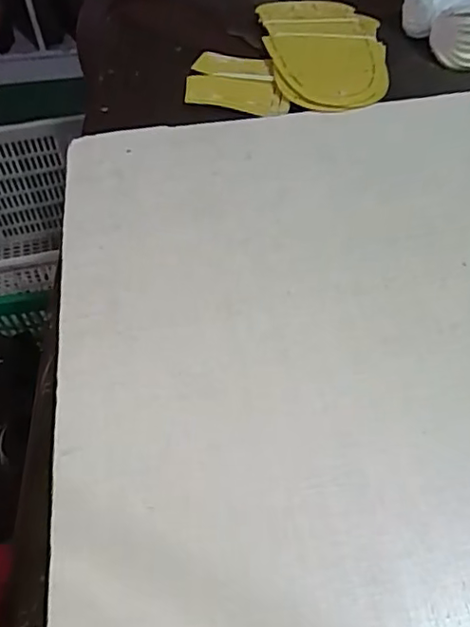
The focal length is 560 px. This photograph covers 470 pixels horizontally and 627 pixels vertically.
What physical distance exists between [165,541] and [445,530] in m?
0.119

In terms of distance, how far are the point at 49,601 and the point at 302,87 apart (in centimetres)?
39.0

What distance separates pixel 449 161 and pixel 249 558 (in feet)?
0.992

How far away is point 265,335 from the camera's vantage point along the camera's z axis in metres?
0.305

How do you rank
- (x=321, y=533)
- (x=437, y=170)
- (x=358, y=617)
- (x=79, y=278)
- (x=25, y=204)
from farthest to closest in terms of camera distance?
(x=25, y=204)
(x=437, y=170)
(x=79, y=278)
(x=321, y=533)
(x=358, y=617)

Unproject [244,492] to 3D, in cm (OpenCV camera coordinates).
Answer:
(0.4, 8.0, 25.0)

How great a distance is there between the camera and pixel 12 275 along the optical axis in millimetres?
1021

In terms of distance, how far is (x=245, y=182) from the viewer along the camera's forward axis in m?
0.387

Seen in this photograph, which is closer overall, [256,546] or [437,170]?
[256,546]

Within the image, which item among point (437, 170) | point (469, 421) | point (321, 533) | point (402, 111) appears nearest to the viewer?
point (321, 533)

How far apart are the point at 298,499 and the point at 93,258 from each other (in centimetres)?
18.8

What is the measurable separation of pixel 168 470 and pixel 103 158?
25.0 centimetres

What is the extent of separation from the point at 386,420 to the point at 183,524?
4.22 inches

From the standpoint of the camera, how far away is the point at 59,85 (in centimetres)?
194.2

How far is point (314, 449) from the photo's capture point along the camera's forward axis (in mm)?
262

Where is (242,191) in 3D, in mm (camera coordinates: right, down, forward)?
(5, -83, 382)

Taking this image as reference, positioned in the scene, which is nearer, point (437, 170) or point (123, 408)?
point (123, 408)

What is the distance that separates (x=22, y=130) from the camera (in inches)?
49.51

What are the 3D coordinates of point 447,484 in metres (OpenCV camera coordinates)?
(0.095, 0.077, 0.245)

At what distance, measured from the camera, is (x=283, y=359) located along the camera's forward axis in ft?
0.975

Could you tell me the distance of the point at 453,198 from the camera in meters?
0.370

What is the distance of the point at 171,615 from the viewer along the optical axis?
0.720 feet

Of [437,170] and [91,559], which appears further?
[437,170]
